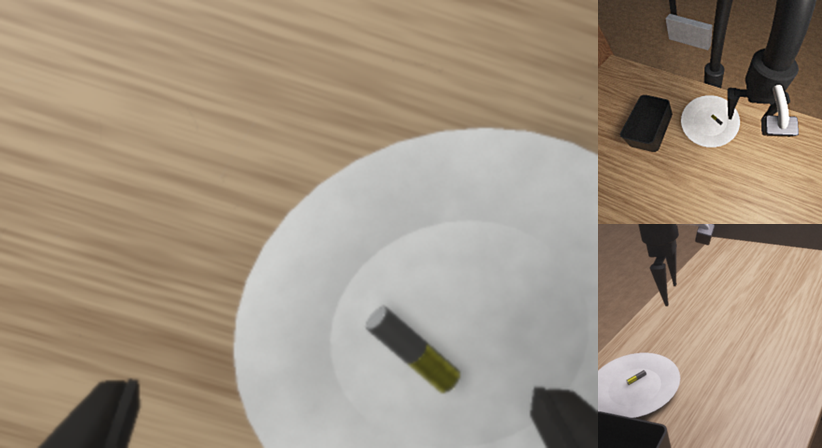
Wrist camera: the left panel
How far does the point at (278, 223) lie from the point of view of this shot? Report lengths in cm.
roughly 35.1 centimetres
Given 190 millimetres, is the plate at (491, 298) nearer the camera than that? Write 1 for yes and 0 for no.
0
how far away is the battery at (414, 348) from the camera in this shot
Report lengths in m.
roughly 0.356 metres
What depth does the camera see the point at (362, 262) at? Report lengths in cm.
roughly 35.4 centimetres
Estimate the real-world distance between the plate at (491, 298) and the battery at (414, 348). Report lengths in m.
roughly 0.045 metres
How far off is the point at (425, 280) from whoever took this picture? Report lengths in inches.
roughly 14.1 inches
